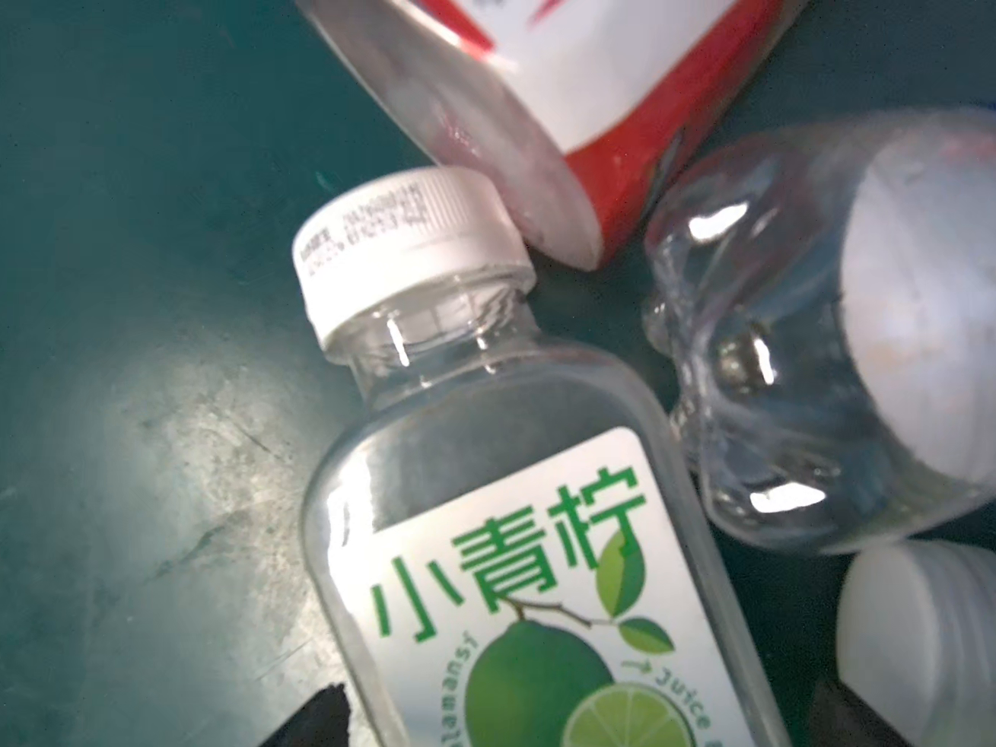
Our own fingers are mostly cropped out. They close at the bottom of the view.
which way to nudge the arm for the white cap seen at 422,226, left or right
The white cap seen at 422,226? left.

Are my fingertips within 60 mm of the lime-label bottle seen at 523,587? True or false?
True

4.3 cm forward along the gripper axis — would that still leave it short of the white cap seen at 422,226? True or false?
False

